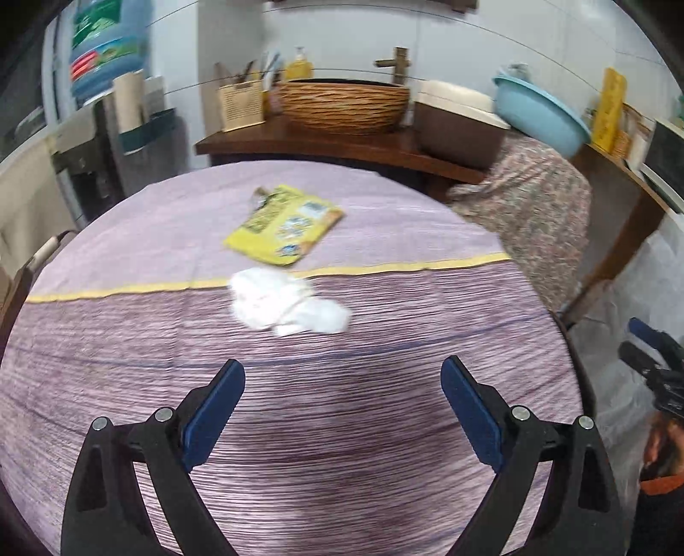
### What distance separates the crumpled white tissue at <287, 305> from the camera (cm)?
About 20.9 cm.

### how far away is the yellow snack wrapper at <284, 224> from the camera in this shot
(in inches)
About 11.4 in.

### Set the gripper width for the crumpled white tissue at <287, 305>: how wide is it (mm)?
About 53 mm.

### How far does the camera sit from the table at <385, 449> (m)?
About 0.151 m.

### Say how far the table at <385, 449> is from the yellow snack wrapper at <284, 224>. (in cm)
About 24.6 cm.

